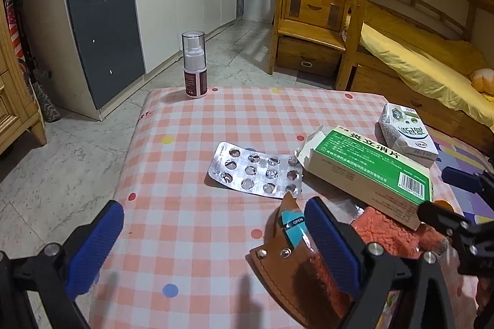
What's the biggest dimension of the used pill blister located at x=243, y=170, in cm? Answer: 9.5 cm
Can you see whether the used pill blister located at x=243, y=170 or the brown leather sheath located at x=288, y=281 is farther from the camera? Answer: the used pill blister
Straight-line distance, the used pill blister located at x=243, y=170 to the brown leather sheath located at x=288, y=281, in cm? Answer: 11.9 cm
